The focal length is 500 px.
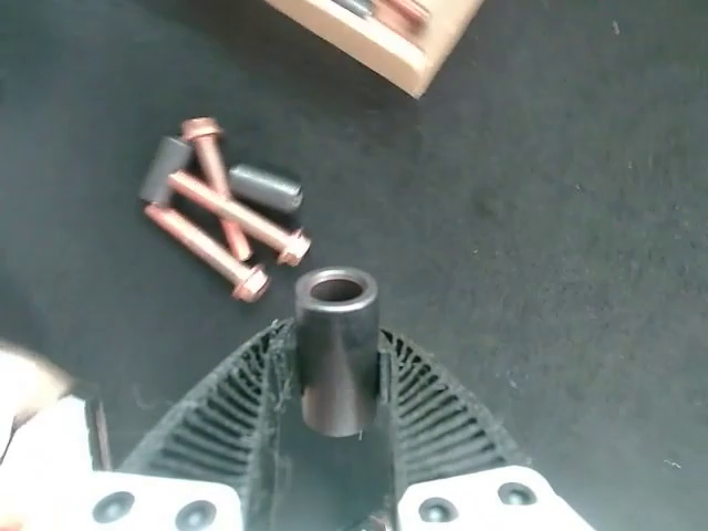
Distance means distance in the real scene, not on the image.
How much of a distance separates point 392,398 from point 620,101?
0.746 ft

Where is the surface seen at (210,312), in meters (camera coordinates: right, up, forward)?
(-0.083, -0.025, 0.266)

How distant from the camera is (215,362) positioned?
0.27 meters

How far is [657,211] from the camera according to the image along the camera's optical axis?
25.7cm

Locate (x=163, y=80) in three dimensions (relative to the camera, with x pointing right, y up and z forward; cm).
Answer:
(-10.8, 9.9, 26.7)

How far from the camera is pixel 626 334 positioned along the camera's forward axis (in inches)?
10.12

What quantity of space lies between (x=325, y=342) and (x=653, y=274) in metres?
0.21

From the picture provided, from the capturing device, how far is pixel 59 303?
0.27 metres

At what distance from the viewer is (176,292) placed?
0.27 m

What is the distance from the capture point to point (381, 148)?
0.863 ft

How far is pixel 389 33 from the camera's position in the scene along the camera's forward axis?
0.735ft

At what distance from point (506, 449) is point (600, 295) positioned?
0.639ft

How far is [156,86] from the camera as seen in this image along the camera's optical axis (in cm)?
26.8

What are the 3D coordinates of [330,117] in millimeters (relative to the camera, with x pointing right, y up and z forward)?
(-19, 78, 264)

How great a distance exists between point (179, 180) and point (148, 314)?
2.90 inches

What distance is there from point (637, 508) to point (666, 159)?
0.18 meters

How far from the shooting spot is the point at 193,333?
26.6 centimetres

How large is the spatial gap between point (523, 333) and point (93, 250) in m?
0.23
